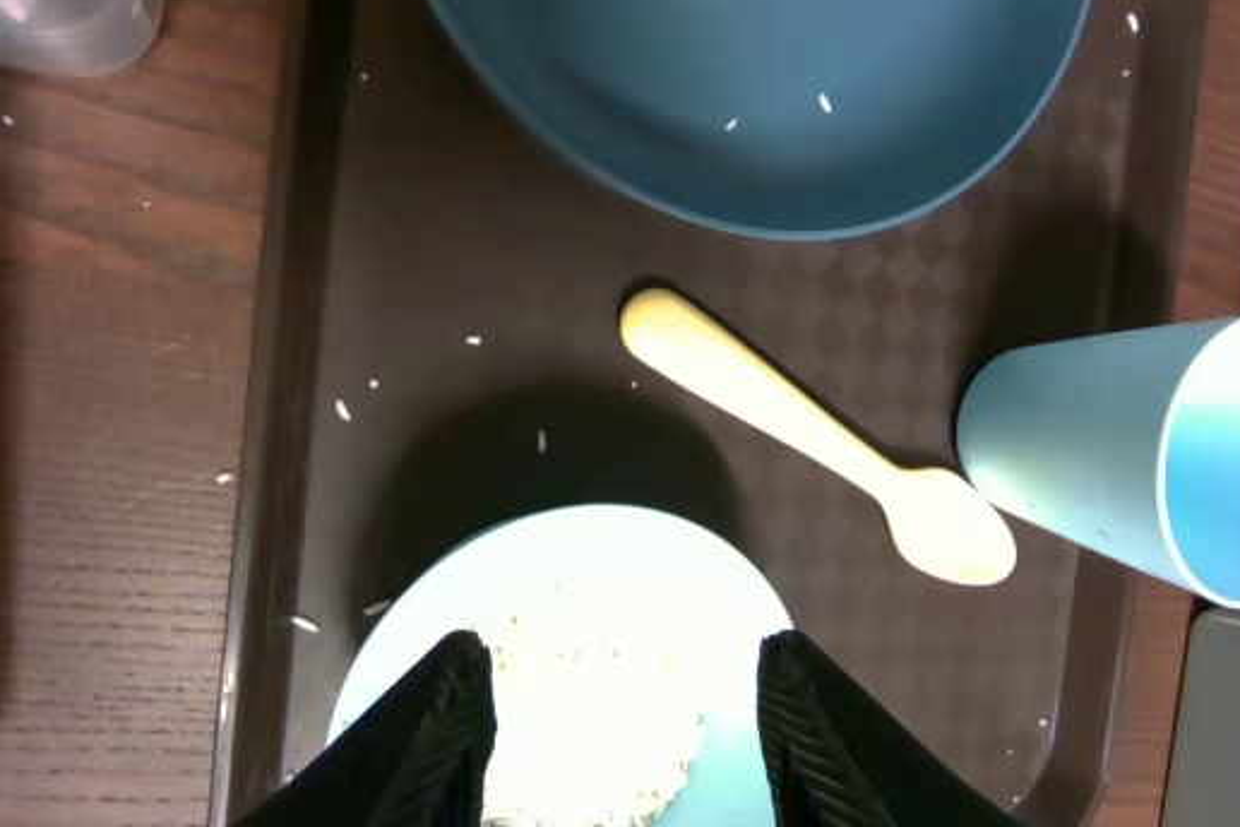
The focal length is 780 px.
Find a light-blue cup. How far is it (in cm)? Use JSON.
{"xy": [1202, 489], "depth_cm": 23.5}
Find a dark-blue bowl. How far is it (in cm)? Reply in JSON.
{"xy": [791, 97], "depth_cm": 24.0}
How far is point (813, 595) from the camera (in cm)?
25.6
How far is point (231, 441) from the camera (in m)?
0.203
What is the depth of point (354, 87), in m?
0.204
